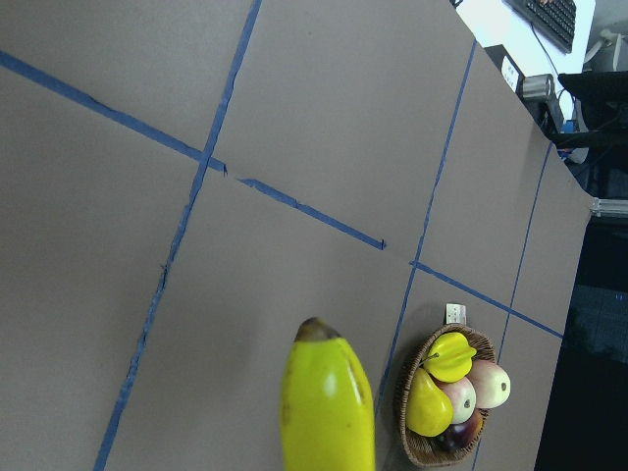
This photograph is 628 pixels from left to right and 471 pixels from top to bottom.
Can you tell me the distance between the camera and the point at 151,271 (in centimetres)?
41.1

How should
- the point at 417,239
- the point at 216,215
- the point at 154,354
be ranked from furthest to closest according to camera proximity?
the point at 417,239 > the point at 216,215 > the point at 154,354

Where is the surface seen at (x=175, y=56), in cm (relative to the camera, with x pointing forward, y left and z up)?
(40.5, 12.4, 16.2)

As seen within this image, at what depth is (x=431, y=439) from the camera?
30.09 inches

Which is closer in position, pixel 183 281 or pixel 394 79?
pixel 183 281

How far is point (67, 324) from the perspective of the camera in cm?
36.6

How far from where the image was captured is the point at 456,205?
0.781 metres

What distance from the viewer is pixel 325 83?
0.536 m

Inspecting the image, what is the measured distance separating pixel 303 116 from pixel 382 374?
39.2cm

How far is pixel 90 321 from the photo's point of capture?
379 mm

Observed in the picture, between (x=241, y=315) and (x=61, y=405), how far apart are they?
0.182m

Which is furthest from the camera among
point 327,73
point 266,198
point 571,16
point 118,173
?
point 571,16

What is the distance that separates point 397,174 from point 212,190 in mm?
306

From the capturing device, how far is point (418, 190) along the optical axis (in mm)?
695

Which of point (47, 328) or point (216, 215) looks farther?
point (216, 215)

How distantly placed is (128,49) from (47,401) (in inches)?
11.51

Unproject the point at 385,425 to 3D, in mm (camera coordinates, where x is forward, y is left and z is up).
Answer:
(691, -107, -284)

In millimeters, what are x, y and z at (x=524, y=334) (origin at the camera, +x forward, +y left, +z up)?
(1062, -489, -223)

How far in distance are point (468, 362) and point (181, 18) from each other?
0.618 meters

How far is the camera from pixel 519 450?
1119 mm

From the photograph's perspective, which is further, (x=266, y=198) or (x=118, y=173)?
(x=266, y=198)

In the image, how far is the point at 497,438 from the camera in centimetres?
101.7

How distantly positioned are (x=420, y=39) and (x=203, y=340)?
51.2 centimetres
